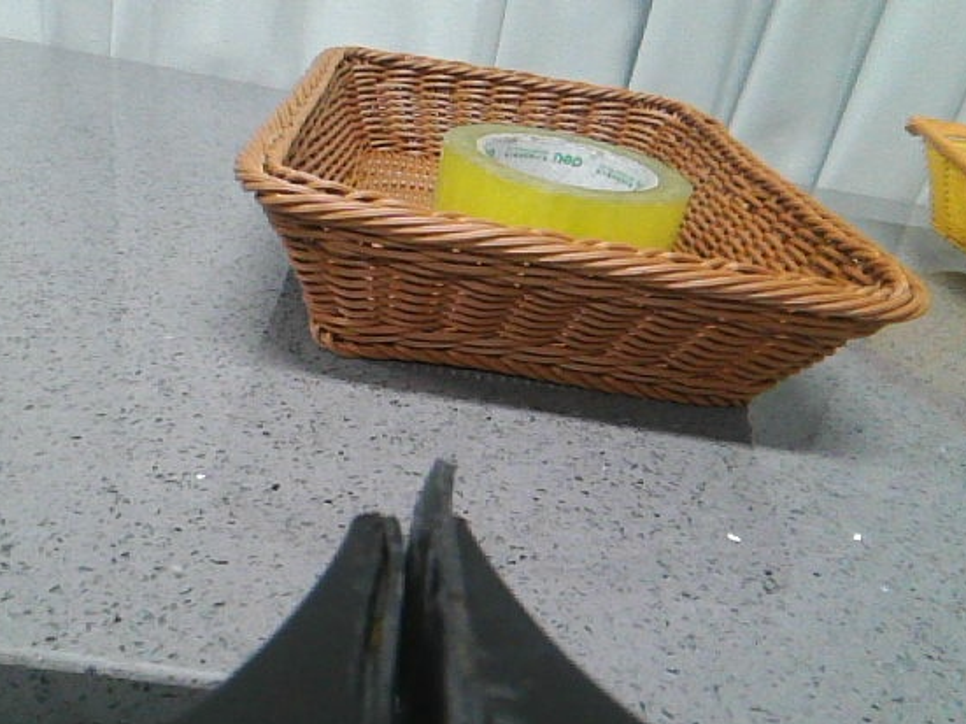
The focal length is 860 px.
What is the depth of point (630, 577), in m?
0.23
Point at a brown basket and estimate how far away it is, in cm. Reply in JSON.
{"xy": [556, 314], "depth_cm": 29.4}
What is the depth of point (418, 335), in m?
0.31
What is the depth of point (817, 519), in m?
0.28
